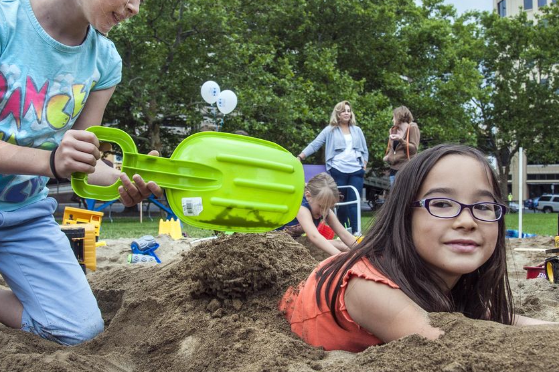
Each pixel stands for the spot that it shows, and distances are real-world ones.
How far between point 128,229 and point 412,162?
8162 mm

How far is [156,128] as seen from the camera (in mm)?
14133

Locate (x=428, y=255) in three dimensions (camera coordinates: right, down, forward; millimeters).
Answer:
(430, 202, 1586)

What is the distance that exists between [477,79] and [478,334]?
21.0 m

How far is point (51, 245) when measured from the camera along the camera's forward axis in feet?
7.44

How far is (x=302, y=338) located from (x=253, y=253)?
1.49 feet

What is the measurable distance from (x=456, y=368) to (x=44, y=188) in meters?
1.83

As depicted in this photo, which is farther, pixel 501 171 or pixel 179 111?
pixel 501 171

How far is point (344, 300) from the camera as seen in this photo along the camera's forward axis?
5.11 ft

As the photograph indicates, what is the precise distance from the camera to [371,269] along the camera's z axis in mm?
1544

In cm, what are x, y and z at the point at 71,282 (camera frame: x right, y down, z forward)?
(-85, 39, 226)

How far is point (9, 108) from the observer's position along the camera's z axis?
6.38 ft

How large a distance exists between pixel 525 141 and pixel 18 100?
83.0 feet

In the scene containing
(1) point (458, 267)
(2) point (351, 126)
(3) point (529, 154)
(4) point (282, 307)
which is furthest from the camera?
(3) point (529, 154)

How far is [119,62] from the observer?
7.89ft

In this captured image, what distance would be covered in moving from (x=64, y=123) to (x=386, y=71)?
60.1 ft

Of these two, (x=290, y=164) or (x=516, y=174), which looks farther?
(x=516, y=174)

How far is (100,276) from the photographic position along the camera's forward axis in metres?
3.25

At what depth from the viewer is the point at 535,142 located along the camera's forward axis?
2415 cm

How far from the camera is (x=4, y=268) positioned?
220 centimetres

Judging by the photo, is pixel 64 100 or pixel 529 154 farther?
pixel 529 154

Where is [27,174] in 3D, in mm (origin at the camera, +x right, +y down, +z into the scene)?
(-811, -39, 1770)

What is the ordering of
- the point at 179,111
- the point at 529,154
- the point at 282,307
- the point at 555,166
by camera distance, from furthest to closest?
the point at 555,166, the point at 529,154, the point at 179,111, the point at 282,307
